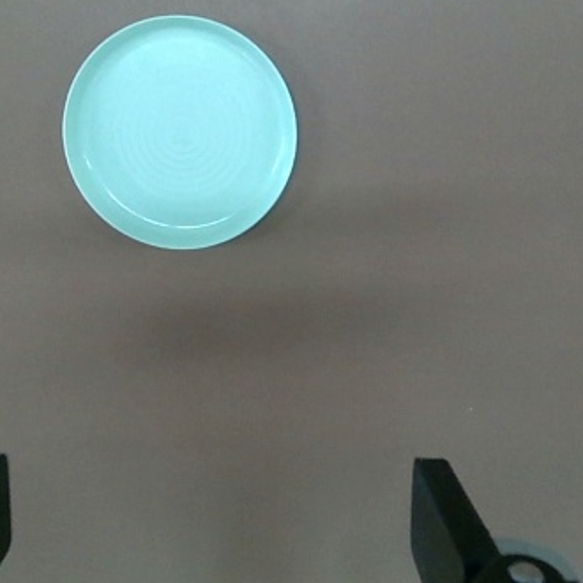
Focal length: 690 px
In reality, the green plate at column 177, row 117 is 18.4 centimetres wide.
